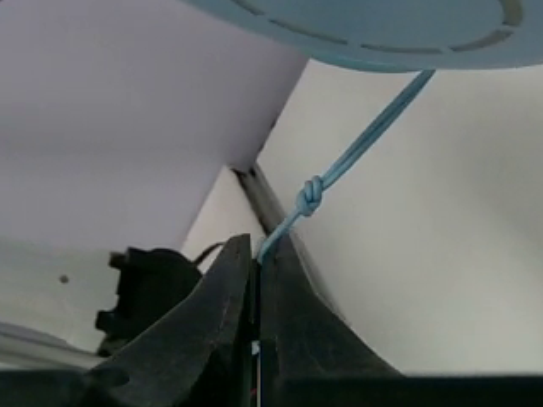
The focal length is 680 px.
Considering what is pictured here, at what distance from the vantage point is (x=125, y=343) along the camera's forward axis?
0.481 meters

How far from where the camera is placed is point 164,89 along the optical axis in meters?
0.744

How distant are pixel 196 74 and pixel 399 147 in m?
0.320

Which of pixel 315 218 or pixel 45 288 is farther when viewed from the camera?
pixel 315 218

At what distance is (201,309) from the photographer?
10.1cm

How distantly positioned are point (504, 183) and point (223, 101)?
43.5 cm

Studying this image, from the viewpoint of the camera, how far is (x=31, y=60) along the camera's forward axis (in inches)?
27.44

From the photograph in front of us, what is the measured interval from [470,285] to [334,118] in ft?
0.848

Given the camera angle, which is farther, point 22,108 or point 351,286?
point 22,108

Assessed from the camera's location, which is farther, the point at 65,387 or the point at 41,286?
the point at 41,286

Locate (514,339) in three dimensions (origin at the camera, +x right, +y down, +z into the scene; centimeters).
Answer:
(12.5, 7.0, 34.7)

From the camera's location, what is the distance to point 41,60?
2.294 feet

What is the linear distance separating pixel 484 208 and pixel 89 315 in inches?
10.80

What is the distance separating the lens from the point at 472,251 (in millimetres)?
395

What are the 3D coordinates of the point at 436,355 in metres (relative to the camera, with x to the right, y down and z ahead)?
(0.096, 0.088, 0.396)

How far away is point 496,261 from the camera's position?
37.6 cm

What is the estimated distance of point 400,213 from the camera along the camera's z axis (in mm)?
470
